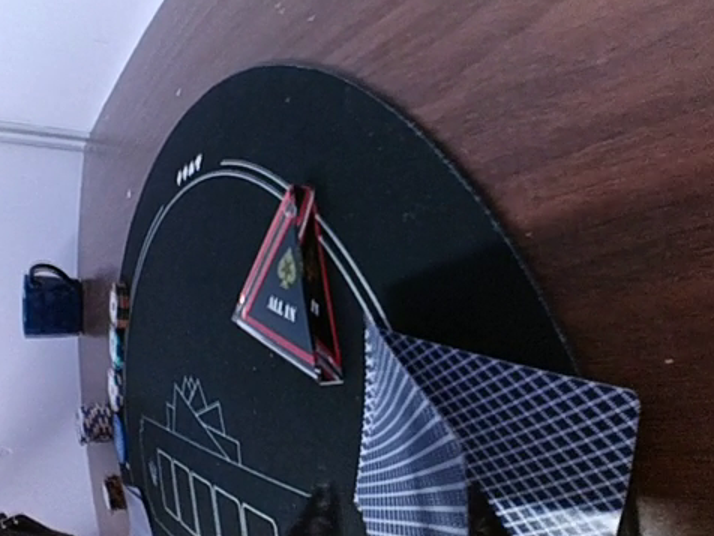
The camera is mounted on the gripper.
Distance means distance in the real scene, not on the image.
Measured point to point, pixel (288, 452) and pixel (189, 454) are 124 mm apart.
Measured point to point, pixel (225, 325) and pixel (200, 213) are 68 mm apart.
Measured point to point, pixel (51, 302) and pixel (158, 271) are 395 mm apart.
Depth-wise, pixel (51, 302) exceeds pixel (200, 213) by 339 mm.
